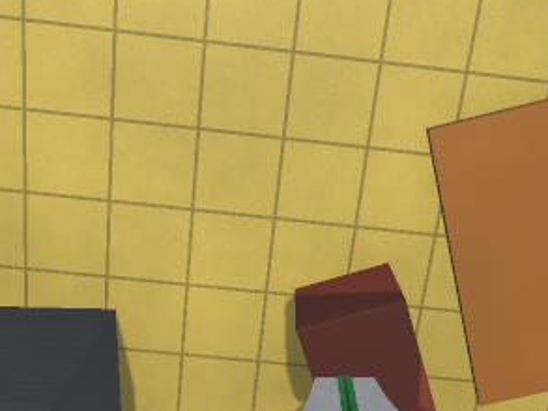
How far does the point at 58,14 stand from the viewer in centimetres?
13.4

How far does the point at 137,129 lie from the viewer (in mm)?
143

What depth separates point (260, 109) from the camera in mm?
140

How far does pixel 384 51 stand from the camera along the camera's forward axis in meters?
0.134

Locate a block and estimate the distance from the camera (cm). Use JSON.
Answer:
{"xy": [367, 344], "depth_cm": 13.6}
